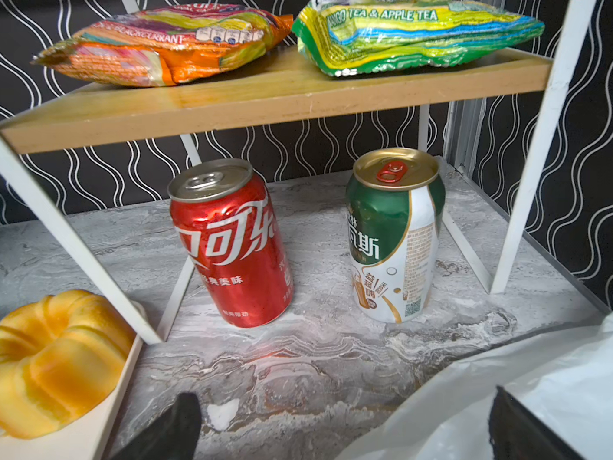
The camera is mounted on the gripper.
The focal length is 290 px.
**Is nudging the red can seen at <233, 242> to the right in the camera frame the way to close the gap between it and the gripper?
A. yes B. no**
A

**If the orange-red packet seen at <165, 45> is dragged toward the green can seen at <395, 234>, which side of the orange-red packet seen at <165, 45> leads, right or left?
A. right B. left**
A

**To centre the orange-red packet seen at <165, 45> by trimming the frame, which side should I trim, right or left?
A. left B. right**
B

